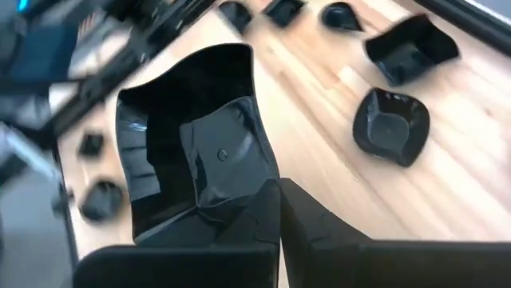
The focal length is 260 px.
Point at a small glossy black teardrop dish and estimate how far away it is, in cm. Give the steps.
Location: (339, 19)
Edges: (320, 17), (356, 16)
Size in pixels = sqrt((356 - 320)^2 + (17 - 16)^2) = 36 px
Physical size ≈ 5.9 cm
Distance = focal length * physical size / size in pixels = 260 * 5.9 / 36 = 42.6 cm
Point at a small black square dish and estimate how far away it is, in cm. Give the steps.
Location: (391, 123)
Edges: (379, 156), (403, 94)
Size in pixels = sqrt((403 - 379)^2 + (156 - 94)^2) = 66 px
Physical size ≈ 8.5 cm
Distance = focal length * physical size / size in pixels = 260 * 8.5 / 66 = 33.5 cm
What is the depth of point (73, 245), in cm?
49.7
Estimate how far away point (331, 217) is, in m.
0.072
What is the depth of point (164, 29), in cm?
53.1
